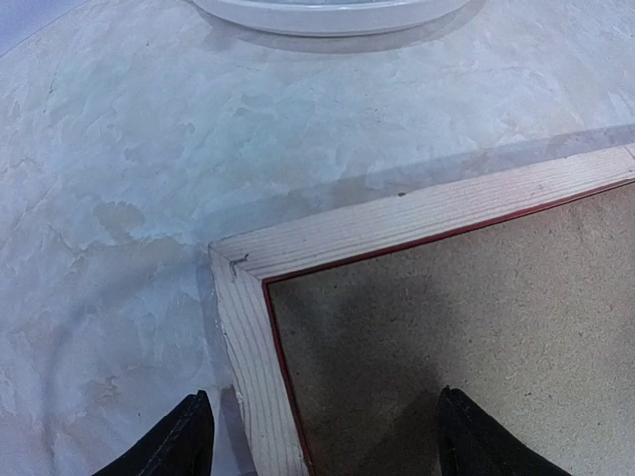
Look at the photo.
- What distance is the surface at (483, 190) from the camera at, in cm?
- 11 centimeters.
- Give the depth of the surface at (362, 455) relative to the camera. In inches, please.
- 4 inches.
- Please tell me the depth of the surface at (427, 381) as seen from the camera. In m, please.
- 0.10 meters.
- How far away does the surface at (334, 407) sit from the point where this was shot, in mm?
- 100 millimeters.
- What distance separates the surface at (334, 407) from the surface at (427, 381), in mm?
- 30 millimeters.
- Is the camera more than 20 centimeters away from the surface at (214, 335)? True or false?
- False.
